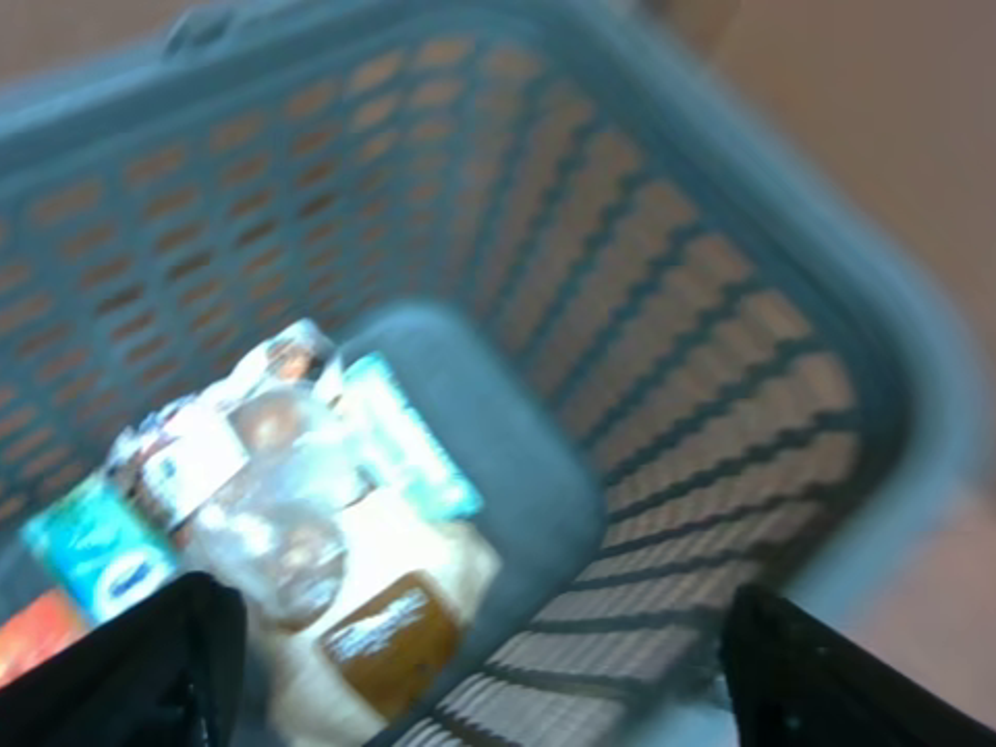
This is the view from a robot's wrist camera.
Looking through the gripper camera, what's the vertical distance between the gripper's aim line and the grey basket at (330, 158)? I need it in cm. up by 2.3
What's the remaining forward stroke to the grey basket at (330, 158)? I need it in cm. Digits only. 27.1
Estimate the left/right move needed to align the gripper with the grey basket at (330, 158). I need it in cm. left by 7.2
